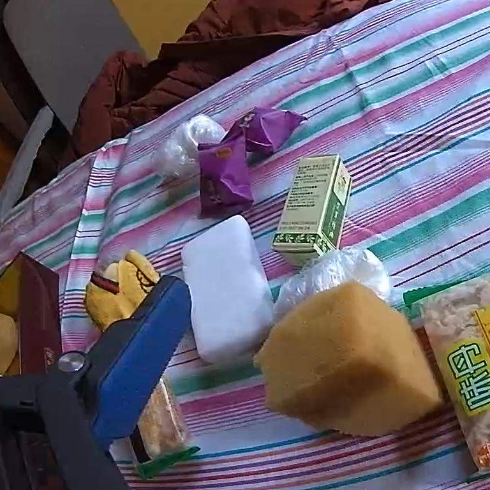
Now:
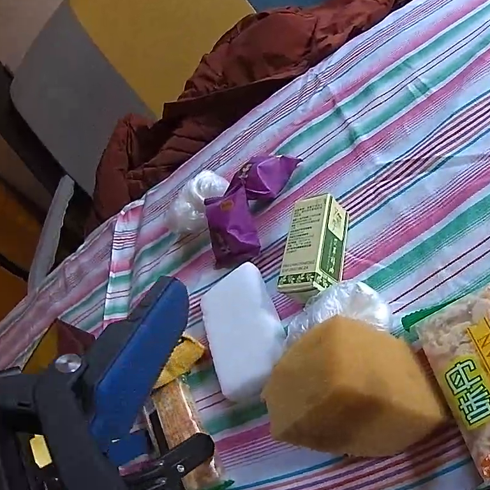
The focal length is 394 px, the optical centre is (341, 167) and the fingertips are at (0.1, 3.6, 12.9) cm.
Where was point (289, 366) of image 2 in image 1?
[290, 331]
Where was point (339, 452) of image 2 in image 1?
[325, 427]
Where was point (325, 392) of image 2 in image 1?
[337, 362]
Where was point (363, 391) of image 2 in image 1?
[376, 365]
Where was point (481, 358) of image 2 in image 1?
[487, 343]
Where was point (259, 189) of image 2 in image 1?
[260, 140]
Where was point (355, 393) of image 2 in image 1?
[369, 366]
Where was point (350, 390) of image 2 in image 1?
[366, 363]
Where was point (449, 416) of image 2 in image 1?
[446, 400]
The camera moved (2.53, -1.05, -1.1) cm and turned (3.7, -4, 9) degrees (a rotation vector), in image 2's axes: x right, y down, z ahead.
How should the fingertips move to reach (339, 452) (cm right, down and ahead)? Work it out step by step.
Match in image 1: (325, 427)
Lens distortion: too large to triangulate
Estimated depth: about 14.8 cm
Right of the camera: about -0.1 cm
Down from the camera: about 13.3 cm
From the fingertips = (right, down, depth) - fingertips = (-0.1, 13.3, 14.8) - (0.1, 3.6, 12.9) = (-0.2, 9.7, 1.9) cm
Between the fingers? no
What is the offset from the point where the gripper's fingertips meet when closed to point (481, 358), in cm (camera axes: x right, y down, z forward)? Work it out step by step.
Match in image 1: (487, 343)
Lens distortion: large, but it mostly cancels out here
Without the rotation = (487, 343) rotated by (-3.7, 4, -9) degrees = (554, 351)
Parallax in x = 554 - 481 = 73 px
Pixels from centre = 554 - 341 = 213 px
Depth = (focal length * move right - pixels from centre * move ahead) / parallax = (394 * 2.53 - 213 * (-1.1)) / 73 = (996.82 - (-234.3)) / 73 = 1231.12 / 73 = 16.9 cm
Right of the camera: about 6.9 cm
Down from the camera: about 9.5 cm
From the fingertips = (right, down, depth) - fingertips = (6.9, 9.5, 16.9) - (0.1, 3.6, 12.9) = (6.8, 5.9, 4.0) cm
Between the fingers? no
